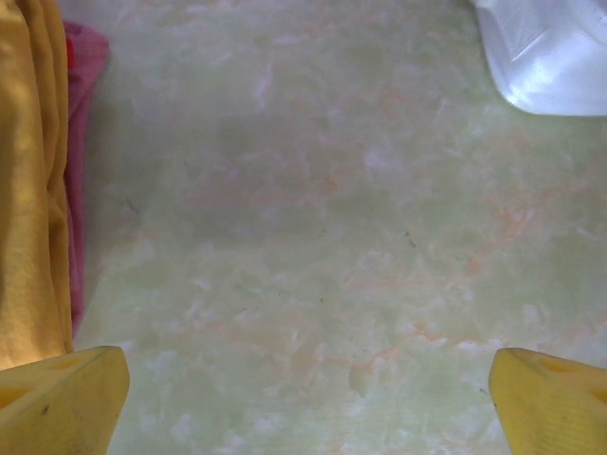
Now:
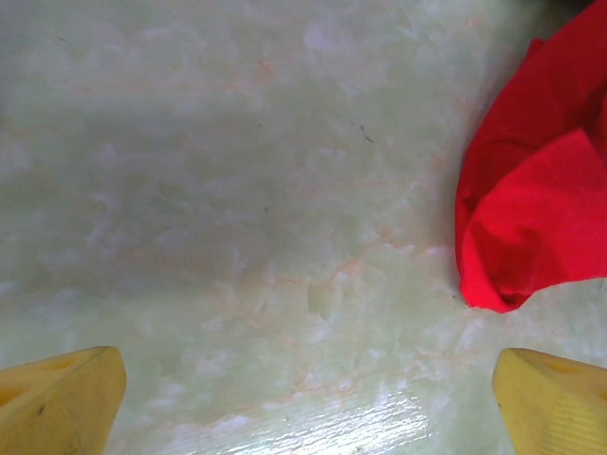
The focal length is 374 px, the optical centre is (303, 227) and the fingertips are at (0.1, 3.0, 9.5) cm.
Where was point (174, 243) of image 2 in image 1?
[248, 321]
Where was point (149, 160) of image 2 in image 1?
[236, 255]
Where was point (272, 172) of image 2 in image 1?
[329, 269]
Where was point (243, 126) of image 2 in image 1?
[309, 230]
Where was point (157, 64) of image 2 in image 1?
[249, 181]
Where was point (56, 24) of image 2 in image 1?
[183, 152]
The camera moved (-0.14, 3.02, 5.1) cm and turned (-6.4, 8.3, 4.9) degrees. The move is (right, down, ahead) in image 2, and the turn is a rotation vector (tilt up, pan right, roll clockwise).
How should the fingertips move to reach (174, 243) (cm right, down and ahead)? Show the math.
Same point in image 1: (248, 321)
Lens distortion: small
Corrected for the turn = (248, 321) rotated by (6.4, -8.3, -4.9) degrees = (200, 286)
Shift in y = 286 − 243 = 43 px
Pixels from centre = 286 − 227 = 59 px
Depth = (focal length × move down − pixels from centre × move ahead) / shift = (374 × 3.02 − 59 × 5.1) / 43 = (1129.48 − 300.9) / 43 = 828.58 / 43 = 19.3 cm
Right of the camera = (x − centre x) × depth / focal length = (174 − 303) × 19.3 / 374 = -6.7 cm
Down from the camera = (y − centre y) × depth / focal length = (243 − 227) × 19.3 / 374 = 0.8 cm
Offset = (right, down, depth) − fingertips = (-6.7, 0.8, 19.3) − (0.1, 3.0, 9.5) = (-6.8, -2.2, 9.8) cm
Between the fingers? no
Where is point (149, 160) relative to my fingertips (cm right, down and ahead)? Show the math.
Same point in image 1: (236, 255)
Lens distortion: small
Corrected for the turn = (236, 255) rotated by (6.4, -8.3, -4.9) degrees = (179, 222)
Shift in y = 222 − 160 = 62 px
Pixels from centre = 222 − 227 = -5 px
Depth = (focal length × move down − pixels from centre × move ahead) / shift = (374 × 3.02 − (-5) × 5.1) / 62 = (1129.48 − (-25.5)) / 62 = 1154.98 / 62 = 18.6 cm
Right of the camera = (x − centre x) × depth / focal length = (149 − 303) × 18.6 / 374 = -7.7 cm
Down from the camera = (y − centre y) × depth / focal length = (160 − 227) × 18.6 / 374 = -3.3 cm
Offset = (right, down, depth) − fingertips = (-7.7, -3.3, 18.6) − (0.1, 3.0, 9.5) = (-7.8, -6.3, 9.1) cm
Between the fingers? no
